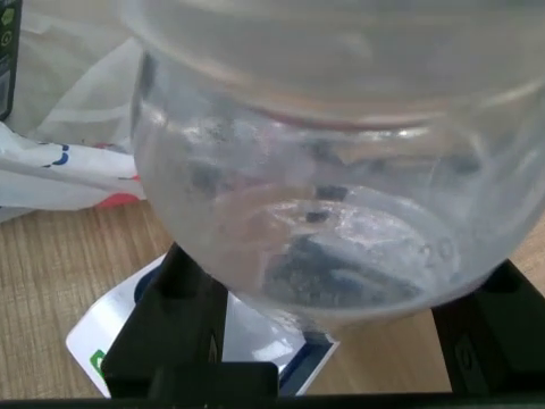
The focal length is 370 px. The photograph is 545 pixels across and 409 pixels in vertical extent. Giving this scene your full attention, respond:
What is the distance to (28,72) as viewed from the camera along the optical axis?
231 mm

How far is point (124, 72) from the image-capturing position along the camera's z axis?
27.1cm

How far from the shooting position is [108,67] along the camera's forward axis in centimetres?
26.7

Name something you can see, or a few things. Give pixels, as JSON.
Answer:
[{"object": "scanner", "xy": [198, 340]}, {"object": "clear jar", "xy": [348, 170]}]

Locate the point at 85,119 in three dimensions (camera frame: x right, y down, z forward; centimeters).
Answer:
(-11.8, -5.4, 23.7)

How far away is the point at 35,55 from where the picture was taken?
9.46 inches

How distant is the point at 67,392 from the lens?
0.539ft

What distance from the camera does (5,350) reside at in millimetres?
159

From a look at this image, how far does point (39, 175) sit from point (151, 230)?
7.2 centimetres

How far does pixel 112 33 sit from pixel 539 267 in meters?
0.436

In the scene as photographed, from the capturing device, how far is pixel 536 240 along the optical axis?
0.353m

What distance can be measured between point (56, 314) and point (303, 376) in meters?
0.118

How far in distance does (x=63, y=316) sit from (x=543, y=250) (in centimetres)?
40.1

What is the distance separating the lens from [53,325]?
6.82 inches

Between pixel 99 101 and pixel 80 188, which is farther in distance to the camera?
pixel 99 101

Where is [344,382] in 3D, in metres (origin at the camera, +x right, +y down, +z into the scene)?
(0.048, 0.118, 0.243)

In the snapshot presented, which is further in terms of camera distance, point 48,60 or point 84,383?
point 48,60

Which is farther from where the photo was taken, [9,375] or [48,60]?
[48,60]
